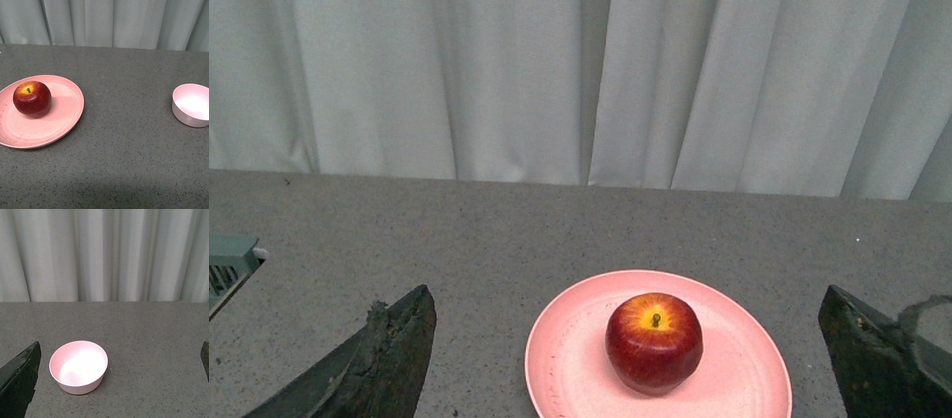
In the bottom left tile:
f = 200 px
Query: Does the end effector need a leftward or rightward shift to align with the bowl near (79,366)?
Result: Left.
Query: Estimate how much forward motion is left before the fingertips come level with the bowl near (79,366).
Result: 23.0 centimetres.
